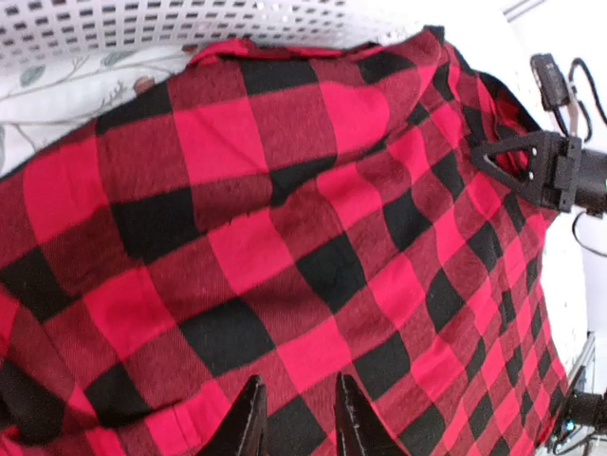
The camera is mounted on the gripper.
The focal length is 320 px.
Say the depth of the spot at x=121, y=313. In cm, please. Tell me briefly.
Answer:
Around 14.1 cm.
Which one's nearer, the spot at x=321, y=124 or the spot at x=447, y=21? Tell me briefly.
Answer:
Going with the spot at x=321, y=124.
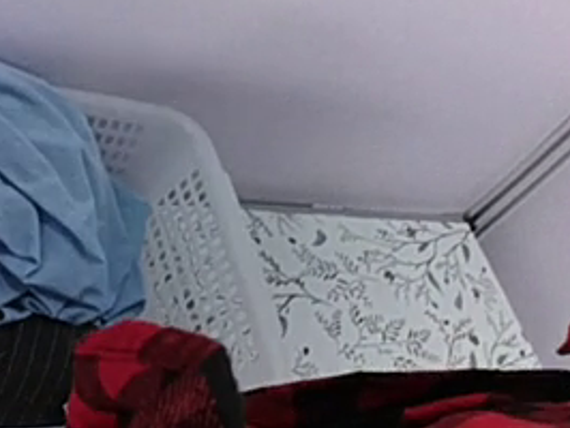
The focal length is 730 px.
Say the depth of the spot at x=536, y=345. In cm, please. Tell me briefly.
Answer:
Around 91.4 cm.
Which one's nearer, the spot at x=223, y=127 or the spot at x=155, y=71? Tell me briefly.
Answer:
Going with the spot at x=155, y=71.
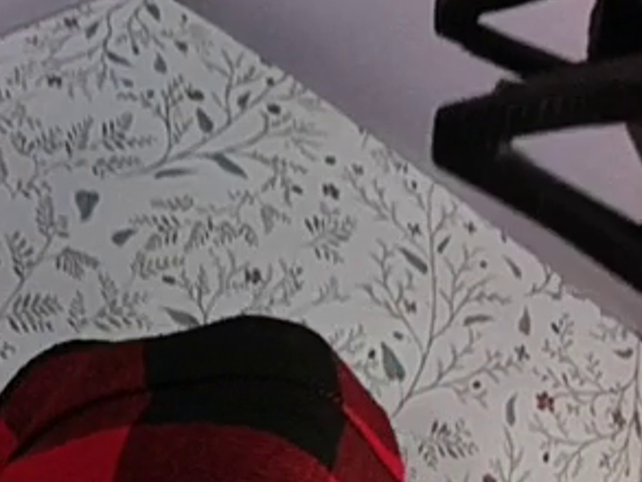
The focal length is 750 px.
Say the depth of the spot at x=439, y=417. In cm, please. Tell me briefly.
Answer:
Around 51.9 cm.
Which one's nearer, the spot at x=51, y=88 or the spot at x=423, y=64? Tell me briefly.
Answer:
Going with the spot at x=51, y=88.
